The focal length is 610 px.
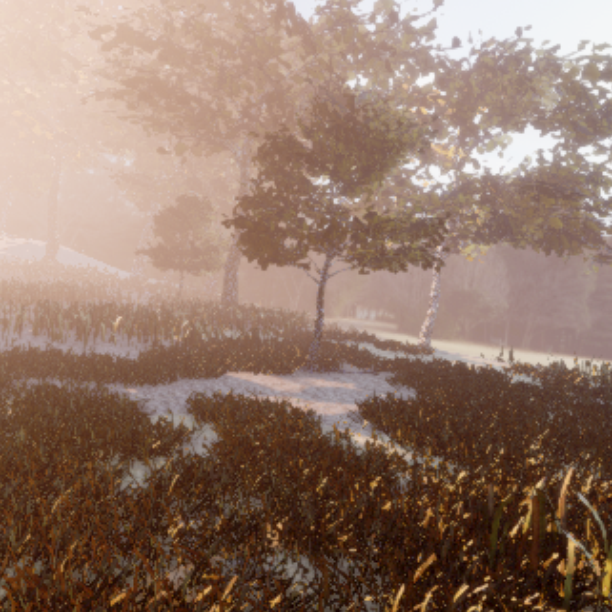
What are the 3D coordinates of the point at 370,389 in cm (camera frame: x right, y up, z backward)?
(175, -233, -1783)

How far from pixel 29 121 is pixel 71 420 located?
48.5 meters

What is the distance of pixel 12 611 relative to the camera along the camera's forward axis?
4.62 meters

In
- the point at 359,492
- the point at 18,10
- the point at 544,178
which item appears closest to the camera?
the point at 359,492

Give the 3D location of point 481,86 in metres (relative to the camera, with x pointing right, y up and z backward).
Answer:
(10.95, 14.03, -38.99)

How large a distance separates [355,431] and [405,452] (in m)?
1.40

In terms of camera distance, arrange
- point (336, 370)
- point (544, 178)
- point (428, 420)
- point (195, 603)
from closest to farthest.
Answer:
point (195, 603), point (428, 420), point (336, 370), point (544, 178)

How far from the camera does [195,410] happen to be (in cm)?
1169

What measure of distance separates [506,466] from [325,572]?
17.5 feet

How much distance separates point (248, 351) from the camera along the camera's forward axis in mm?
21081

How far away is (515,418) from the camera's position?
1446 cm

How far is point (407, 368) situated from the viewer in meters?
22.1

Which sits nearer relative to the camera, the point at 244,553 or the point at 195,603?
the point at 195,603

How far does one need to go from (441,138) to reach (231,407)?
32.6 m

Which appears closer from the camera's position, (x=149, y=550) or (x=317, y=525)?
(x=149, y=550)

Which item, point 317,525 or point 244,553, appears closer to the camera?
point 244,553

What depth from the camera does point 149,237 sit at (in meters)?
56.7

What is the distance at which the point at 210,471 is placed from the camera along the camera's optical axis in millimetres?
8212

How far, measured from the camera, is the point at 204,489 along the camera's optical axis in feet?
25.9

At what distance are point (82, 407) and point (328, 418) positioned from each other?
17.3 ft

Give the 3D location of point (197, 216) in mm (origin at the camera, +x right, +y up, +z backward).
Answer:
(-7467, 6120, -40266)

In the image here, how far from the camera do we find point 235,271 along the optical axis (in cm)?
3613

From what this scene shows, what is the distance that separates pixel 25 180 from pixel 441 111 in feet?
150
